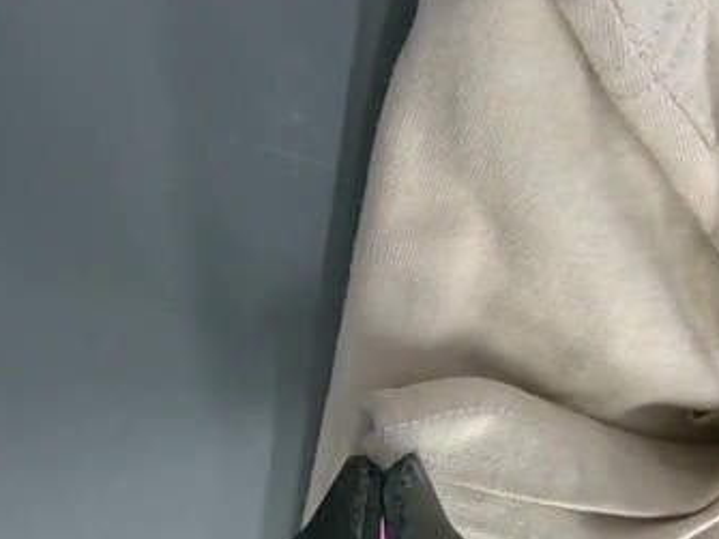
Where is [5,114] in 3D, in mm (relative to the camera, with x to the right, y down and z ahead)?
(-47, -20, 114)

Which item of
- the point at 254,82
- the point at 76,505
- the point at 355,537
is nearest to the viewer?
the point at 355,537

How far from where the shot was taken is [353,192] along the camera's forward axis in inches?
5.53

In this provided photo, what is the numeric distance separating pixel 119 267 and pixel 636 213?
8.6 cm

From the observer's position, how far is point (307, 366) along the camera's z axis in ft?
0.502

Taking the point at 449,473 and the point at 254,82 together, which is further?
the point at 449,473

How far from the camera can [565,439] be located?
158 mm

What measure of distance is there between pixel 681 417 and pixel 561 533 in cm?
3.7

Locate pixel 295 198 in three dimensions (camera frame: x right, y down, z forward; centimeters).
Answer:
(-1.0, -1.1, 13.7)

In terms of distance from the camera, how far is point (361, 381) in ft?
0.493

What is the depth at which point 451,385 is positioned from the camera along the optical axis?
0.483 ft

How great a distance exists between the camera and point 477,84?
0.128 metres

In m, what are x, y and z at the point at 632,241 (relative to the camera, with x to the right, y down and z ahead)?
(0.048, -0.005, 0.147)

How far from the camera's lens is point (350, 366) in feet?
0.490

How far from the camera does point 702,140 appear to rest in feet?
0.447

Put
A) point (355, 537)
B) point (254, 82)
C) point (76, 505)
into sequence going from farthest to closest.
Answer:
point (76, 505) → point (254, 82) → point (355, 537)

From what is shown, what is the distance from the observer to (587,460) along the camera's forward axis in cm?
15.9

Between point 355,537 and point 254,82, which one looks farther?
point 254,82

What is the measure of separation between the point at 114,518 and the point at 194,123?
75 millimetres

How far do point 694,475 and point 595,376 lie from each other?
34 mm

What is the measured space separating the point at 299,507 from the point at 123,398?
0.048 m

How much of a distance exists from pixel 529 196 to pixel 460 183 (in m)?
0.012

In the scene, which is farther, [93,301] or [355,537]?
[93,301]
